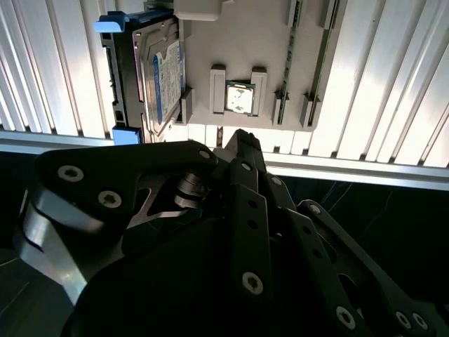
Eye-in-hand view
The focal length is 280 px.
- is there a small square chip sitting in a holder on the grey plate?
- yes, it is
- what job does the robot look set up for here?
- handling computer parts
- What depth would a depth sensor at the camera report for the thing at (151, 67)? A rough figure will do.
- 208 millimeters.
- How wide is the small chip at (238, 97), for grasping purposes? A rough figure will do.
- 33 millimeters.
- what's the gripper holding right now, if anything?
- nothing that I can see
